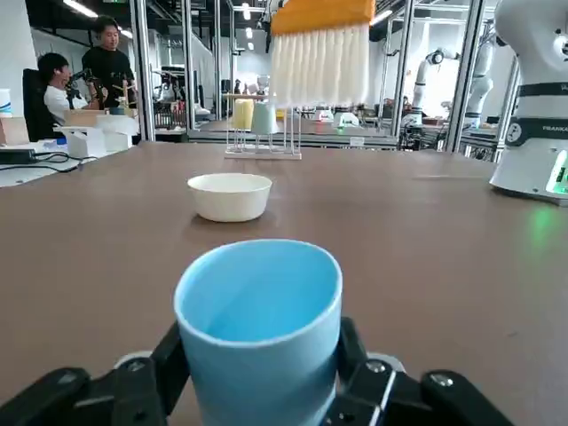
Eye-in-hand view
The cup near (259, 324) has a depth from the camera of 17.9cm.
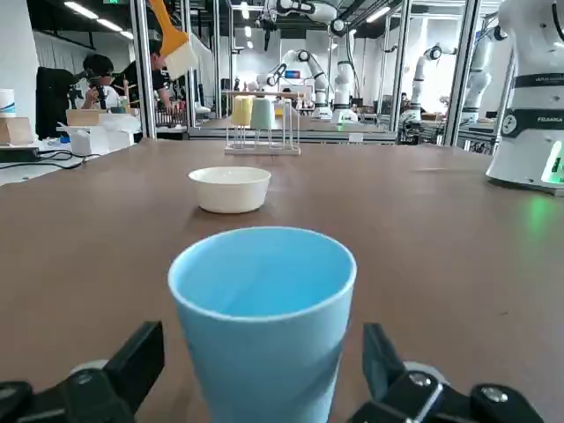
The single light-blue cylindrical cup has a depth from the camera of 11.2cm.
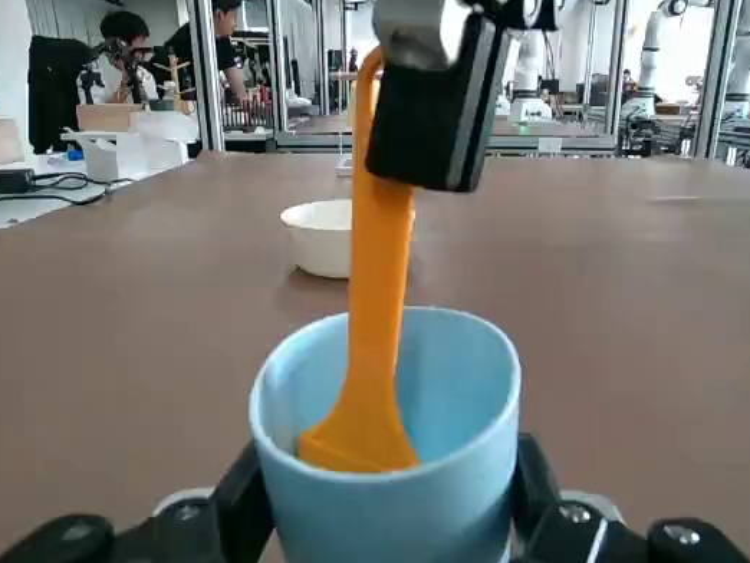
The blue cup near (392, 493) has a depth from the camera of 10.3cm.
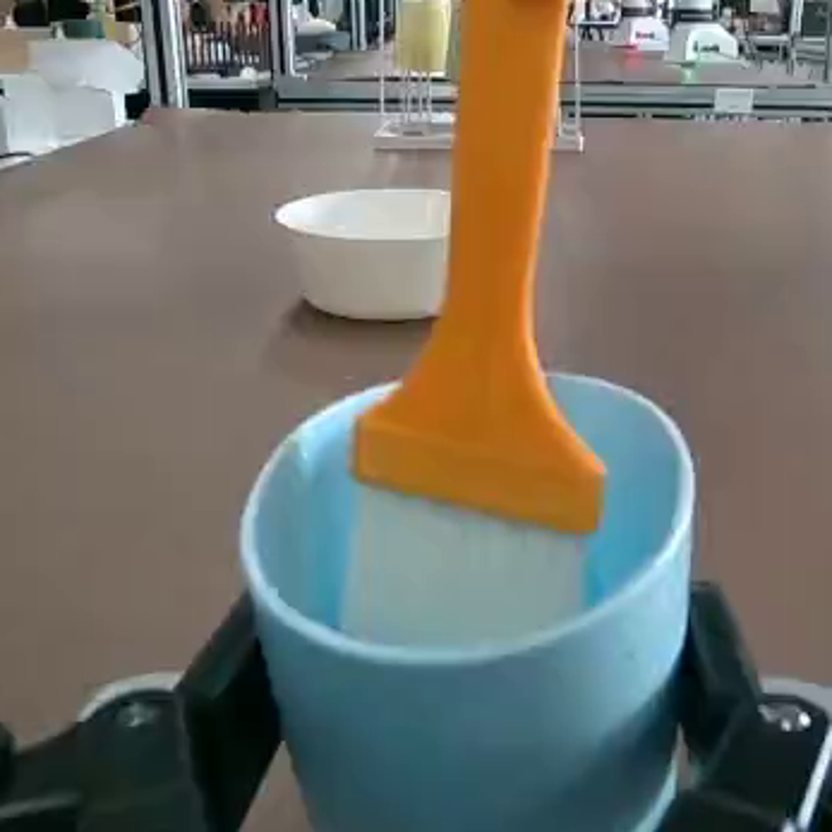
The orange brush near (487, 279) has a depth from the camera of 12.2cm.
